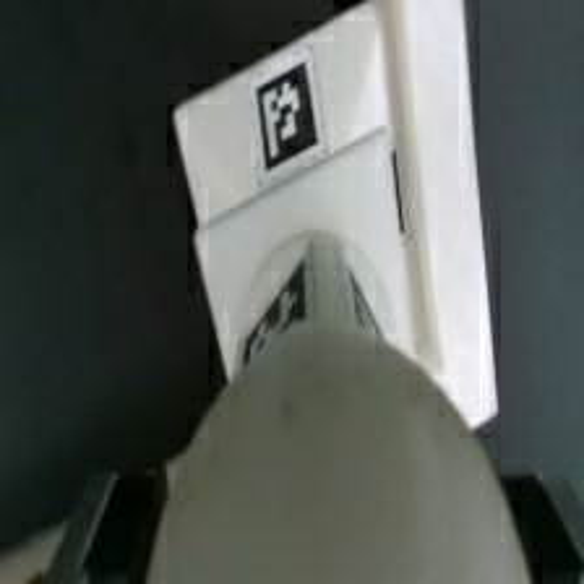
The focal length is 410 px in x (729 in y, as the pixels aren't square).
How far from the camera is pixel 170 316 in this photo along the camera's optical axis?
7.48 inches

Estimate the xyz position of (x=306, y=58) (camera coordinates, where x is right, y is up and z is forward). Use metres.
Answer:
(0.004, 0.050, 0.161)

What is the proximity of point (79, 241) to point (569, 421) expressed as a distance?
0.242 metres

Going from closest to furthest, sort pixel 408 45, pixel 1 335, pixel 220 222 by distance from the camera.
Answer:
pixel 220 222
pixel 408 45
pixel 1 335

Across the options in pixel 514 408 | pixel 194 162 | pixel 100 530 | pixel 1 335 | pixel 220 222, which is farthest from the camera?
pixel 514 408

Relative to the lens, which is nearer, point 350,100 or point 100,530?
point 100,530

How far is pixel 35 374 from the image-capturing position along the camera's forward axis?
19.2 centimetres

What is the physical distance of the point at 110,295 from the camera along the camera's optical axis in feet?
0.613

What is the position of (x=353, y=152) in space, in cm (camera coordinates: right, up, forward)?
(1.6, 2.2, 11.8)

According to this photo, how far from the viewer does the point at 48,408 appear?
0.195 m

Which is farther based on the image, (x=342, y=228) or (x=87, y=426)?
(x=87, y=426)

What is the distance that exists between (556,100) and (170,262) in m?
0.175

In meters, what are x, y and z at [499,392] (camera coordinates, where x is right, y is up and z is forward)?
(0.101, -0.029, 0.206)

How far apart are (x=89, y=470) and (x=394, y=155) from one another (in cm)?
16.6

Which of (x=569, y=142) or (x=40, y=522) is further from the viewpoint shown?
(x=40, y=522)

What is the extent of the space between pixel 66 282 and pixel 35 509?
0.071 m

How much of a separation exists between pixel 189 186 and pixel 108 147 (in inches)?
1.35

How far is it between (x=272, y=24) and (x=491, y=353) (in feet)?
0.390

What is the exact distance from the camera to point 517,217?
0.190 metres

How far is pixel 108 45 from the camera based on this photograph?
6.60 inches

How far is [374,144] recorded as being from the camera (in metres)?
0.118

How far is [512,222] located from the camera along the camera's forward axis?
19.0 cm

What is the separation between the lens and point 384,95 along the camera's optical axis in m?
0.164
